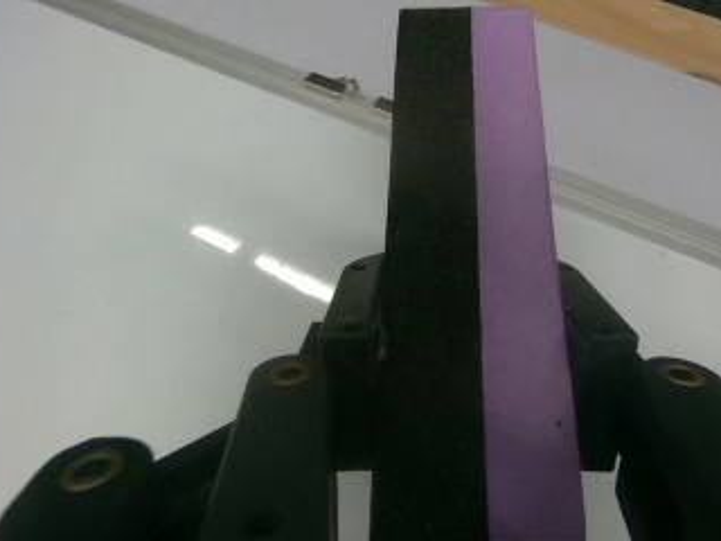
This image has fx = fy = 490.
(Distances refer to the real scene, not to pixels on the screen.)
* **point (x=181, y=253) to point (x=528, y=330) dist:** 13.7 cm
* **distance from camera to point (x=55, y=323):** 16.9 cm
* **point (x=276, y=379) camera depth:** 7.2 cm
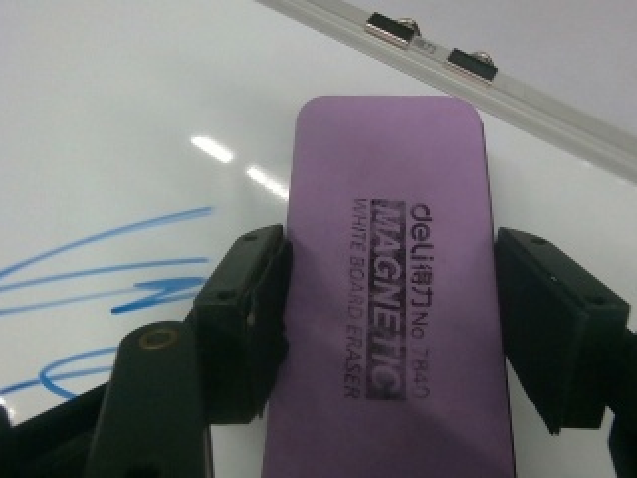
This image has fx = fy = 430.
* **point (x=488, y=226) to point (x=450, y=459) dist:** 4.5 cm
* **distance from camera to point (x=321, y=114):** 10.0 cm
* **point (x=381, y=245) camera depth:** 8.8 cm
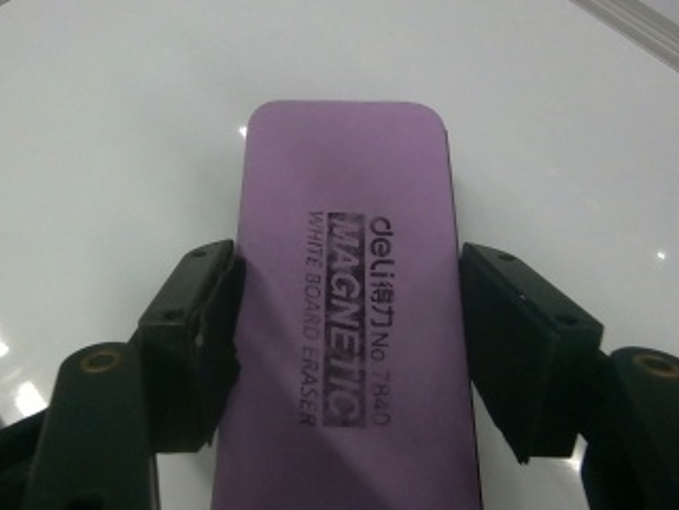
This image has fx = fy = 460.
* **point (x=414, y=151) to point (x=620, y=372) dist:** 5.5 cm
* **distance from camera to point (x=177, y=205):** 13.5 cm
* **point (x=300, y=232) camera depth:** 9.0 cm
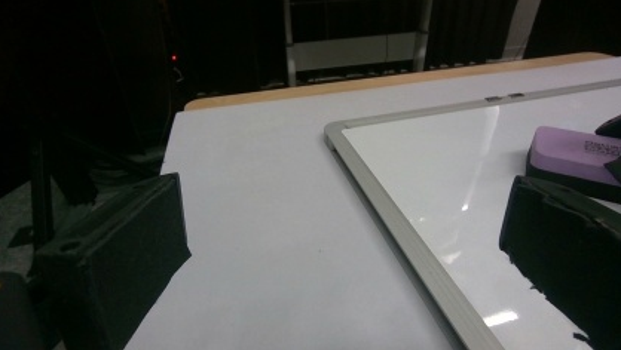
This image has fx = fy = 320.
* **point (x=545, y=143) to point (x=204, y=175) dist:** 29.3 cm
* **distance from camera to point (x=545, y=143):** 25.1 cm
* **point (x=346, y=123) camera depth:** 35.5 cm
